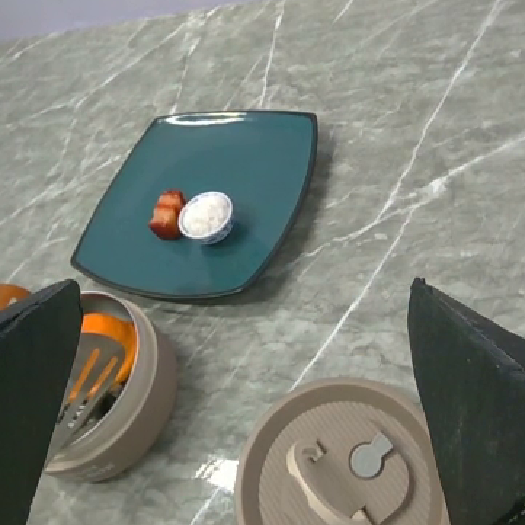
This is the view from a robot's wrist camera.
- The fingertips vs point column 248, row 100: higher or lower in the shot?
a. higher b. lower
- b
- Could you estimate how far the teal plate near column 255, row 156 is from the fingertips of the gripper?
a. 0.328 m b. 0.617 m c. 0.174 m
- a
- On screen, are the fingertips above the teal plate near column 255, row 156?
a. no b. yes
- a
